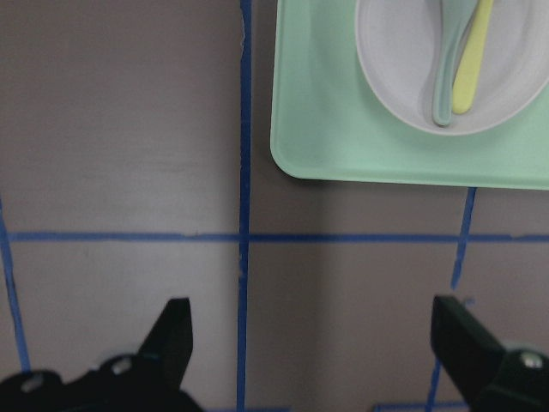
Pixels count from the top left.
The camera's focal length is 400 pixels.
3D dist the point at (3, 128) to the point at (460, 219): 455 mm
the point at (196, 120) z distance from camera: 374 mm
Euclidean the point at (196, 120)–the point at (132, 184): 89 mm
